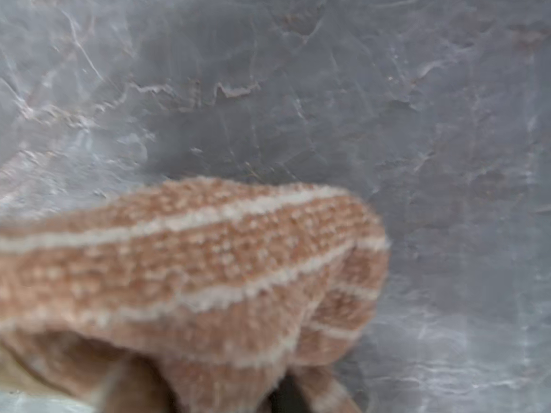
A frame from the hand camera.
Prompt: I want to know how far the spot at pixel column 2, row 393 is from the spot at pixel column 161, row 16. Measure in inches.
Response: 6.8 in

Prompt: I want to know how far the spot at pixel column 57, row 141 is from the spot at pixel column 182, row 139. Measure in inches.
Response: 2.1 in

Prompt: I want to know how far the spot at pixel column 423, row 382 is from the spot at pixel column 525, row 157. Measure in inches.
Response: 3.1 in

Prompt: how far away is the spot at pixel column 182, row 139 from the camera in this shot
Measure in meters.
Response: 0.113 m

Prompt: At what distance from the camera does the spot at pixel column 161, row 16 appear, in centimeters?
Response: 10.6 cm

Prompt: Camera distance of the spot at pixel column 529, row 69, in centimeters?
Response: 11.4 cm

